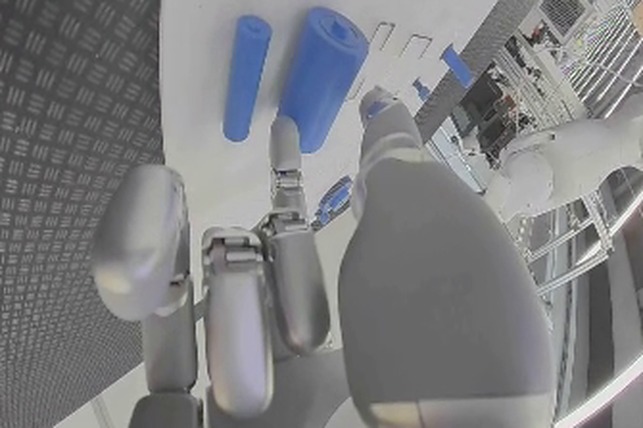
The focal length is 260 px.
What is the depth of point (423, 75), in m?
0.276
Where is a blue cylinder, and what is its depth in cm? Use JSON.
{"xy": [333, 50], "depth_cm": 10.5}
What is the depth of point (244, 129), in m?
0.122
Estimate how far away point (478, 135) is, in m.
1.714
